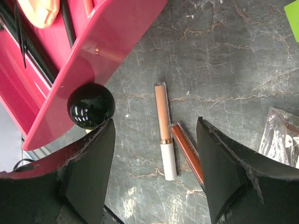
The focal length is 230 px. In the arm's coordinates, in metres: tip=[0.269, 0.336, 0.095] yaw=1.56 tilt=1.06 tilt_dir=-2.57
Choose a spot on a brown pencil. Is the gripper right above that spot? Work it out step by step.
Brown pencil: pixel (186, 151)
Spot straight below the gripper: (222, 112)
Gap right in the image ≈ -0.034 m
Gap up in the image ≈ -0.041 m
Image right, in the arm's axes = (cos(yaw), sin(yaw)) = (cos(1.56), sin(1.56)) = (0.011, 1.000)
Image up, in the arm's axes = (-sin(yaw), cos(yaw)) = (-1.000, 0.011)
Move = gap right × image right + gap up × image up = -0.034 × (0.011, 1.000) + (-0.041) × (-1.000, 0.011) = (0.041, -0.034) m
Target = tip + move = (0.269, 0.336) + (0.041, -0.034) = (0.310, 0.302) m
Distance to move = √(0.041² + (-0.034)²) = 0.053 m
Lined up (within 0.02 m)? 0.053 ≥ 0.02, so no
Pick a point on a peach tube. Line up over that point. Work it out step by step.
Peach tube: pixel (164, 129)
Spot straight below the gripper: (222, 112)
Gap right in the image ≈ -0.064 m
Gap up in the image ≈ -0.024 m
Image right, in the arm's axes = (cos(yaw), sin(yaw)) = (cos(1.56), sin(1.56)) = (0.011, 1.000)
Image up, in the arm's axes = (-sin(yaw), cos(yaw)) = (-1.000, 0.011)
Move = gap right × image right + gap up × image up = -0.064 × (0.011, 1.000) + (-0.024) × (-1.000, 0.011) = (0.023, -0.064) m
Target = tip + move = (0.269, 0.336) + (0.023, -0.064) = (0.292, 0.272) m
Distance to move = √(0.023² + (-0.064)²) = 0.068 m
Lined up before the move (within 0.02 m)? 0.068 ≥ 0.02, so no
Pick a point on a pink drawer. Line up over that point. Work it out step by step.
Pink drawer: pixel (108, 39)
Spot straight below the gripper: (222, 112)
Gap right in the image ≈ 0.003 m
Gap up in the image ≈ 0.049 m
Image right, in the arm's axes = (cos(yaw), sin(yaw)) = (cos(1.56), sin(1.56)) = (0.011, 1.000)
Image up, in the arm's axes = (-sin(yaw), cos(yaw)) = (-1.000, 0.011)
Move = gap right × image right + gap up × image up = 0.003 × (0.011, 1.000) + 0.049 × (-1.000, 0.011) = (-0.049, 0.004) m
Target = tip + move = (0.269, 0.336) + (-0.049, 0.004) = (0.220, 0.340) m
Distance to move = √((-0.049)² + 0.004²) = 0.049 m
Lined up before the move (within 0.02 m)? 0.049 ≥ 0.02, so no
